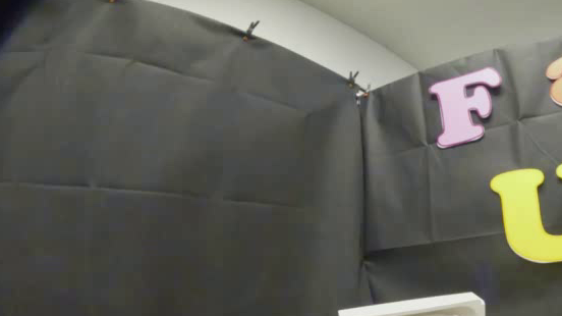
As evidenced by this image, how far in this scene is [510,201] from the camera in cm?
80.2

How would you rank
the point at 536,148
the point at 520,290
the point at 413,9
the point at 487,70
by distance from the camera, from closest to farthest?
1. the point at 520,290
2. the point at 536,148
3. the point at 487,70
4. the point at 413,9

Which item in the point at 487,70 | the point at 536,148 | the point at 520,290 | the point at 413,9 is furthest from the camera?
the point at 413,9

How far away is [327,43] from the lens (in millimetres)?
2640

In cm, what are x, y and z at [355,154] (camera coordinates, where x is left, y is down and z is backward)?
(-33.5, -1.9, -144.7)

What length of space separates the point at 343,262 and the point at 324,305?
8.19 inches

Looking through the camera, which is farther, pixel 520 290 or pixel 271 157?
pixel 271 157

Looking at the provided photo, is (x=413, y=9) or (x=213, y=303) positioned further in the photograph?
(x=413, y=9)

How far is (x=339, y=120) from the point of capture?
4.868 feet

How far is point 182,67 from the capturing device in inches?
43.26

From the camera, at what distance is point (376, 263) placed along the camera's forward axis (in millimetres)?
1137

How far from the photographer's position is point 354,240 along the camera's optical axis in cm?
120.8

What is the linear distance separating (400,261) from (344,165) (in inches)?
20.59

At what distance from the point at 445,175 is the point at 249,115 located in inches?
29.64

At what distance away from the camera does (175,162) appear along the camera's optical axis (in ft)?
3.135

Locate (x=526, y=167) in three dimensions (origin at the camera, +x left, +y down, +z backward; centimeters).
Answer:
(-75.3, -0.2, -80.8)

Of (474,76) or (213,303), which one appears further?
(474,76)

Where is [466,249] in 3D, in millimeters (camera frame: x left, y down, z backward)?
(-580, 320, -862)

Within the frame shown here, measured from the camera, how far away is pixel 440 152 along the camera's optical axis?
3.667 feet

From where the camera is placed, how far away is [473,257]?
2.716 feet

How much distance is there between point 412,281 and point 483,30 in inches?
105.15

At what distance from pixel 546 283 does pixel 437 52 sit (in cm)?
296.5

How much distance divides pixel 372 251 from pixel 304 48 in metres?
1.886
